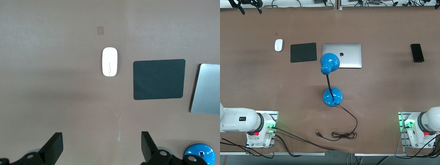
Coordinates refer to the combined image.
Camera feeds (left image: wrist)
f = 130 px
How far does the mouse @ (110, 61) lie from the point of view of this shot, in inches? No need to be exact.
20
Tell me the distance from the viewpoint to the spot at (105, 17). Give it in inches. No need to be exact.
19
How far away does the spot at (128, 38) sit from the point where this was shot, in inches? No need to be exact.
20
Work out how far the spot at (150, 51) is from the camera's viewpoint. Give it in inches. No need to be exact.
20
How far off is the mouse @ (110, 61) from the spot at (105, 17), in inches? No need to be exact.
6
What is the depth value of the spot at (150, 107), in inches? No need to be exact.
22
